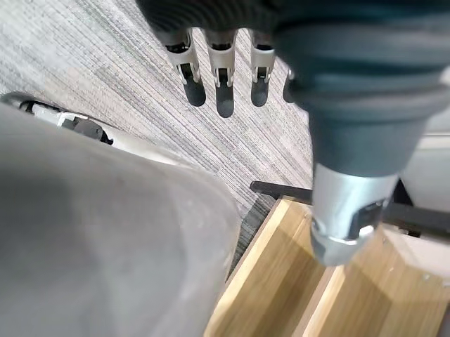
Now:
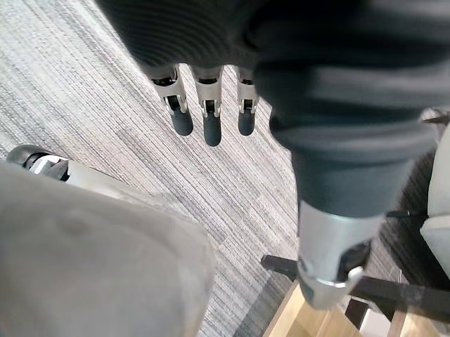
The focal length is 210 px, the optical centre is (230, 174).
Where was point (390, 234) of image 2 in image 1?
hidden
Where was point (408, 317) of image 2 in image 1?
hidden
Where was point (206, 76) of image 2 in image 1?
moved
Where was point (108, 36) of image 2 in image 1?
out of view
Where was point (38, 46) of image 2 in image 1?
out of view
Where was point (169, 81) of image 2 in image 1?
moved
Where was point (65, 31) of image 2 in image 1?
out of view
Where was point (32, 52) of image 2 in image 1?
out of view
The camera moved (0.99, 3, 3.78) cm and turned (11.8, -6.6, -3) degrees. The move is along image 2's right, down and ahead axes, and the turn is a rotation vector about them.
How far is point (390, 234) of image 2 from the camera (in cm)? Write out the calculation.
In image 1: hidden, so can't triangulate
Estimated depth ≈ 69.3 cm
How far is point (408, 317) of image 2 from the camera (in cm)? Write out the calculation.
In image 1: hidden, so can't triangulate
Estimated depth ≈ 22.4 cm
